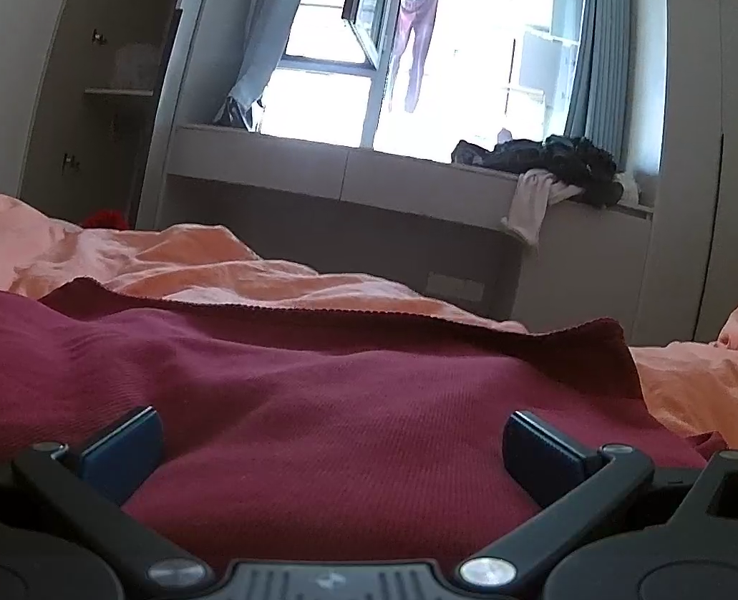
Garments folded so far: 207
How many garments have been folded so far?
207 garments

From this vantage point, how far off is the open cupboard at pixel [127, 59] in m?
It's about 2.01 metres away.

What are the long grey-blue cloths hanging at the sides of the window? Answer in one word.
Curtains

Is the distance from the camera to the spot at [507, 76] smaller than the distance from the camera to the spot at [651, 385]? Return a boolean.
False

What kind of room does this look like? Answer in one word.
Bedroom

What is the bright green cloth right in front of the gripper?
The cloth right in front of the gripper is dark red, not green.

